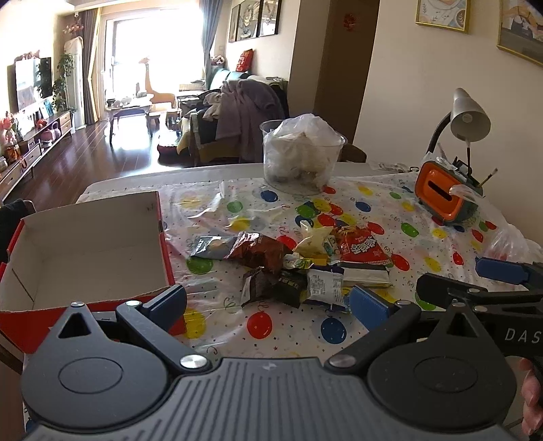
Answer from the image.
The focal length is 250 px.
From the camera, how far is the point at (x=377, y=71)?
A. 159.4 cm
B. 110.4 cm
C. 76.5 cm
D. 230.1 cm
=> B
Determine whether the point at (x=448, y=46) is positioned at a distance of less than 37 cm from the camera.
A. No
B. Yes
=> A
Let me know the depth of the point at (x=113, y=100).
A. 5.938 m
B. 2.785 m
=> B
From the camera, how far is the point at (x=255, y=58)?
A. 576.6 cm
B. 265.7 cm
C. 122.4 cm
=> B
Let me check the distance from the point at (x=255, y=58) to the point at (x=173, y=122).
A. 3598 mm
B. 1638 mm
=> B
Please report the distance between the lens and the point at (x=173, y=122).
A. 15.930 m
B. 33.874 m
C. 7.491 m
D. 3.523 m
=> D
